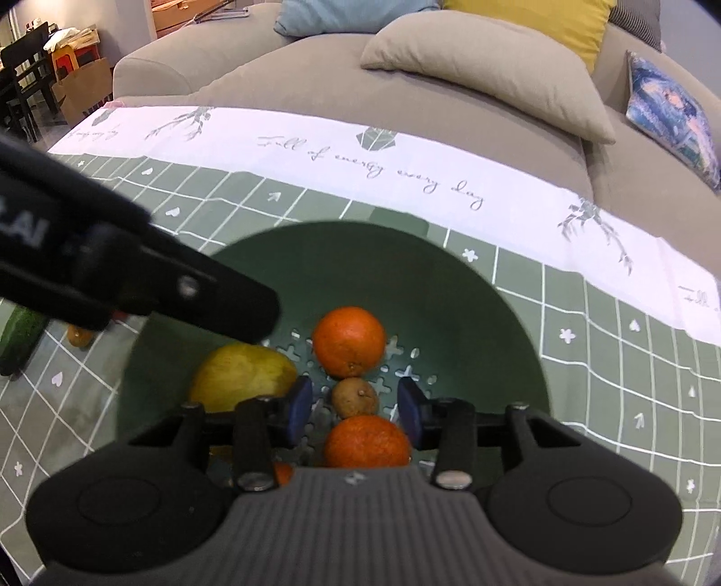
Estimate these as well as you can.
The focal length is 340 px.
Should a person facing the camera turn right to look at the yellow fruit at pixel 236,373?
yes
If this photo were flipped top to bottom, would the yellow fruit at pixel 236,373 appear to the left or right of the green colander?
left
